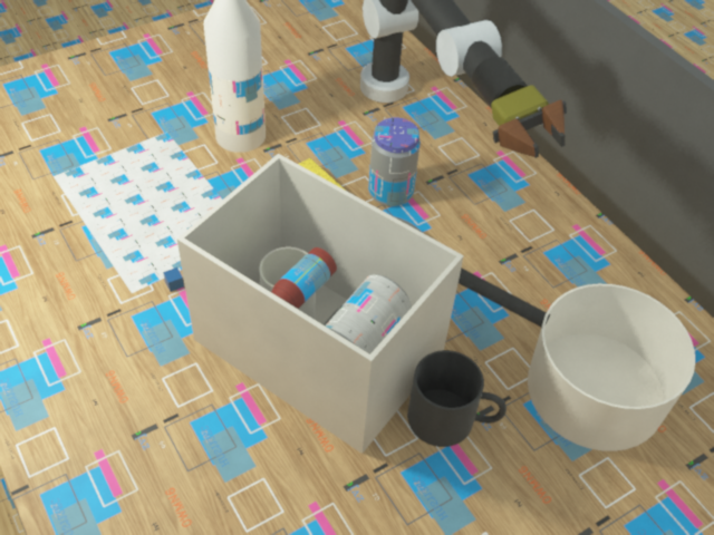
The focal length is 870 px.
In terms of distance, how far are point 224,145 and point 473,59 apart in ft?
1.559

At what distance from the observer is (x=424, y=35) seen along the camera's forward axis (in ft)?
6.332

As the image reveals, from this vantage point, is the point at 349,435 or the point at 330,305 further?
the point at 330,305

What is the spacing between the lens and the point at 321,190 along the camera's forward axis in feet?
3.854

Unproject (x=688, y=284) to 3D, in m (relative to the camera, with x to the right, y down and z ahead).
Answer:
(0.576, 0.030, 1.504)

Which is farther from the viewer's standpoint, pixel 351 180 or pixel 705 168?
pixel 351 180

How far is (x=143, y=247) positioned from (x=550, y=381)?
657 millimetres

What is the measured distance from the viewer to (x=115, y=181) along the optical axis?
1.455m

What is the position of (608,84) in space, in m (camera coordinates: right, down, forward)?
(0.431, -0.314, 1.486)

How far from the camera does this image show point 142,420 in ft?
3.829

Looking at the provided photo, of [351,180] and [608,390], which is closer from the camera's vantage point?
[608,390]

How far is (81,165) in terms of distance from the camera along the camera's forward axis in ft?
4.839

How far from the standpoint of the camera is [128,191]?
144.1 centimetres

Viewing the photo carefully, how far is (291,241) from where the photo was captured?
4.276 feet

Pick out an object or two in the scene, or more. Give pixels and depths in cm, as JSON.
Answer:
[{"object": "can", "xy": [370, 312], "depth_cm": 110.7}, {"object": "jar", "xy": [394, 162], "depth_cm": 136.1}, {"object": "block", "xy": [173, 279], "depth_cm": 129.6}]

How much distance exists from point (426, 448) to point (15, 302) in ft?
2.104

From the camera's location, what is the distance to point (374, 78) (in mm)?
1604

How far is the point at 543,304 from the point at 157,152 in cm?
70.4
